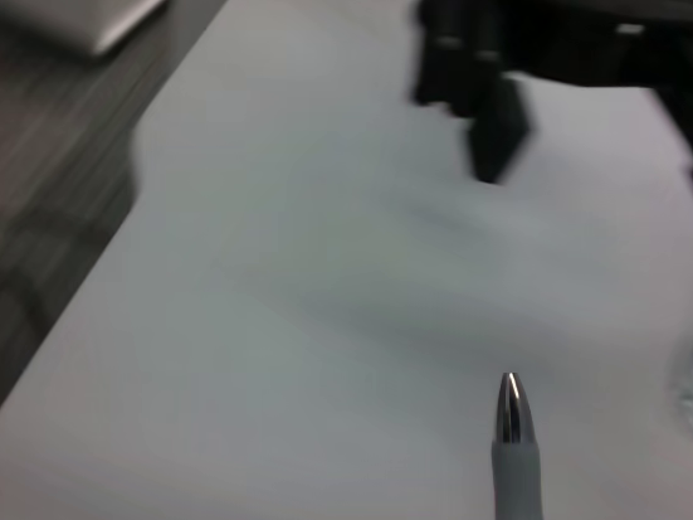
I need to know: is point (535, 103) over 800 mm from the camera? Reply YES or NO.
NO.
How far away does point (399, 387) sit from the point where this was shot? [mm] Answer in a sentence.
I'd estimate 346 mm.
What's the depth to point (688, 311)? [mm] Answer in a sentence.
It's about 411 mm away.
